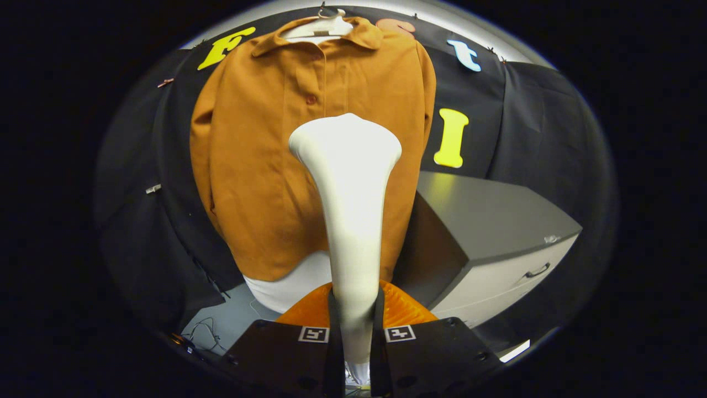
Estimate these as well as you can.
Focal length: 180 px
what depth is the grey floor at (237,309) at ~92.1 centimetres
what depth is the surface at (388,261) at ~31.1 centimetres
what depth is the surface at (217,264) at ~90.1 centimetres
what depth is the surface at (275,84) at ~19.0 centimetres
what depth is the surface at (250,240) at ~27.5 centimetres
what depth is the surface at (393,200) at ~27.6 centimetres
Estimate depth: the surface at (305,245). ~29.7 centimetres
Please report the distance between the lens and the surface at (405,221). ~28.8 centimetres
